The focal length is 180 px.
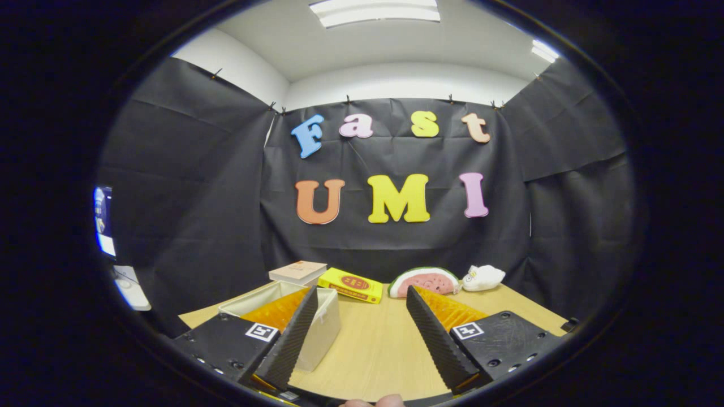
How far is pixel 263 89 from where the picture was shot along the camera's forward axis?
128.2 centimetres

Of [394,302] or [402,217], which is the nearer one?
[394,302]

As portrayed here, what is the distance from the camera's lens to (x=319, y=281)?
2.151 feet

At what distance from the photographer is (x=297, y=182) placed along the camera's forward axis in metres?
1.15

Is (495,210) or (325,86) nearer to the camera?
(495,210)

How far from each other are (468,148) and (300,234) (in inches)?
49.87

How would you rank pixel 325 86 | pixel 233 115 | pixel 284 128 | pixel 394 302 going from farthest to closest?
pixel 325 86
pixel 284 128
pixel 233 115
pixel 394 302

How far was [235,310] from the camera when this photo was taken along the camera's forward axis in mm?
271

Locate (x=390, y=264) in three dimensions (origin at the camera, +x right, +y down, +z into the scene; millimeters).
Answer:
(132, 380, 992)

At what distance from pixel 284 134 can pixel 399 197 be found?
3.306 feet

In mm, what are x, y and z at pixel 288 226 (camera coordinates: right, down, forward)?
(-509, 151, 1087)

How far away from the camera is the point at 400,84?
3.931 feet

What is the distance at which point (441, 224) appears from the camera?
0.98 metres

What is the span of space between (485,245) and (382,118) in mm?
1168

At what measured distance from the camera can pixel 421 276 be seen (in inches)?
26.68

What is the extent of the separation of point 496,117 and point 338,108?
125.6 cm

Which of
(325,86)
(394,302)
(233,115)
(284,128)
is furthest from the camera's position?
(325,86)

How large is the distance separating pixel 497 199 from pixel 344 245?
40.08 inches

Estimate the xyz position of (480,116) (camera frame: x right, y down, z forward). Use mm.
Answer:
(862, -786, 1017)

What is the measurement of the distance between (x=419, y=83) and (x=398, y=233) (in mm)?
1429

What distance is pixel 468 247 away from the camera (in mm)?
946

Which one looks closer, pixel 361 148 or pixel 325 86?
pixel 361 148

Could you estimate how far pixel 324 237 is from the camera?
1067 millimetres
